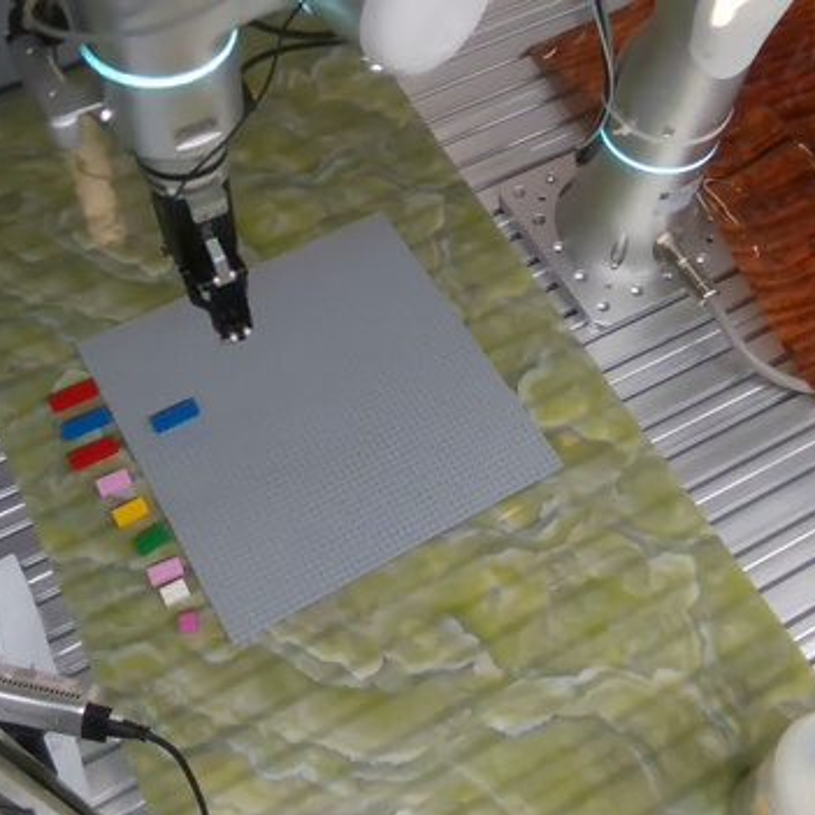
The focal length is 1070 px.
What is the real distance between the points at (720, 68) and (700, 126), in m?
0.07
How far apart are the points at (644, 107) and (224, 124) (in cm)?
46.6
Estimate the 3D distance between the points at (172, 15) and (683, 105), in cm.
54.5
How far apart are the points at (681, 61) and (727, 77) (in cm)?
5.2
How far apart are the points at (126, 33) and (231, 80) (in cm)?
9.2
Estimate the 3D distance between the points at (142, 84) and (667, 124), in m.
0.54
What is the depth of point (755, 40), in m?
0.95
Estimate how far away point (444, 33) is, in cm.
64.7
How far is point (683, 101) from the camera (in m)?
1.00
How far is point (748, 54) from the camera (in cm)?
96.8
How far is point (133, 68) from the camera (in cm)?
67.0
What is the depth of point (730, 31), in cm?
91.2
